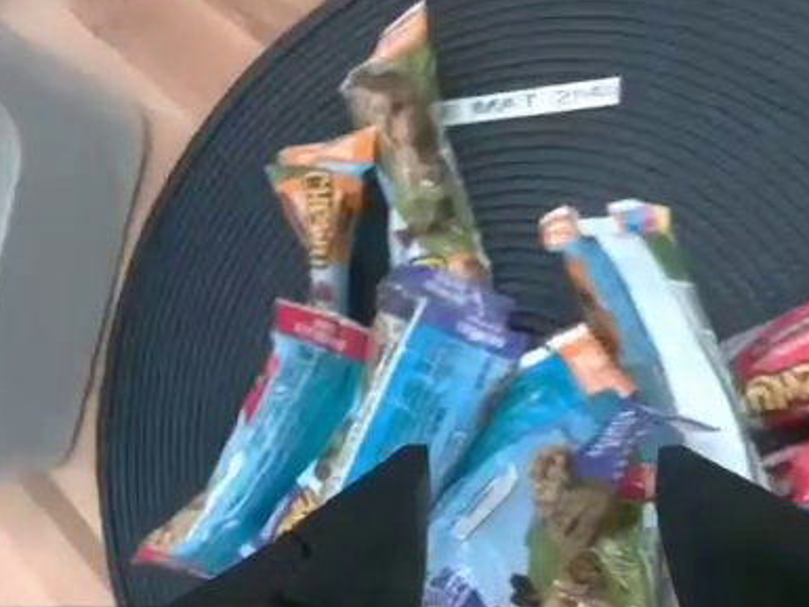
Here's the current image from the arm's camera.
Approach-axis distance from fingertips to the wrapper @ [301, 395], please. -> 4.1 in
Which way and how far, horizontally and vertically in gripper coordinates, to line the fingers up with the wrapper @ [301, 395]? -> left by 2.7 in, then down by 1.3 in
